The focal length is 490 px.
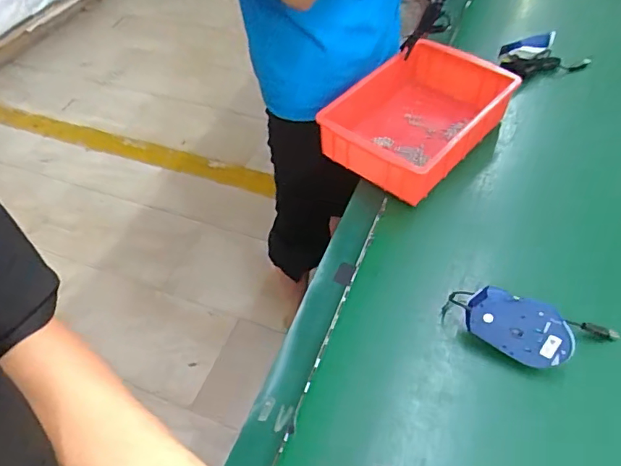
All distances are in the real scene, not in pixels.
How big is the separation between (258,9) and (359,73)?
193 mm

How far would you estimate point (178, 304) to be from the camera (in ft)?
4.875

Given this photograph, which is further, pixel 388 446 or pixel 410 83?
pixel 410 83

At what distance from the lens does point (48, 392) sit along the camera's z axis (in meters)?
0.286

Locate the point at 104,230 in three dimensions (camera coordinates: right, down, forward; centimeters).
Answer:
(-69.6, -0.9, 165.0)

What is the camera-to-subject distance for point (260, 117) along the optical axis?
6.551 ft

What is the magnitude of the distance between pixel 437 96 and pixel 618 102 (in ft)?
1.061

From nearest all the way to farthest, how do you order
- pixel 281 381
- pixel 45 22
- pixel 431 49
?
pixel 281 381 → pixel 431 49 → pixel 45 22

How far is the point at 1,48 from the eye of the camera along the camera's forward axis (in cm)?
227.8

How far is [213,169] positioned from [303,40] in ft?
3.769

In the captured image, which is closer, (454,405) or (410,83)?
(454,405)

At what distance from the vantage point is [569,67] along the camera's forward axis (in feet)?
2.989

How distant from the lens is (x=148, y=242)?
162.1 cm

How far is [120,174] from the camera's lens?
183.0cm

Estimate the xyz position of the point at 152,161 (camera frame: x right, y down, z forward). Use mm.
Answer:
(-618, -281, 1908)

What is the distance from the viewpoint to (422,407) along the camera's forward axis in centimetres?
55.0

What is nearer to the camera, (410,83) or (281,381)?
(281,381)

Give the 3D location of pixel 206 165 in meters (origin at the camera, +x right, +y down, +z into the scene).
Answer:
(-0.396, -0.258, 1.860)

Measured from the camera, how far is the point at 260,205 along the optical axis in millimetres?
1765

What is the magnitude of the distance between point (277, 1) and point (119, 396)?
1.942 feet

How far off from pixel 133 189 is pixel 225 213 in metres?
0.358

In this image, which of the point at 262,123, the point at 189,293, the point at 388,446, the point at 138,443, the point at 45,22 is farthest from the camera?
the point at 45,22

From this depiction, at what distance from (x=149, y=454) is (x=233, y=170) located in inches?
63.39
